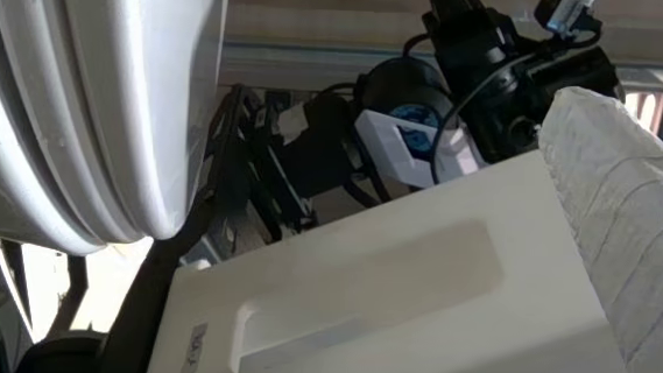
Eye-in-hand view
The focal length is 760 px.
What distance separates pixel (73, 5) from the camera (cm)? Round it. About 16 cm
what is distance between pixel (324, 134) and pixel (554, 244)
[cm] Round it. About 35 cm
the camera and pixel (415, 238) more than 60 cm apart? No
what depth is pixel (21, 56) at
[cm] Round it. About 17 cm
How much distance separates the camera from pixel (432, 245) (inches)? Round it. About 16 in
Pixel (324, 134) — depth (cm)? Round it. About 69 cm
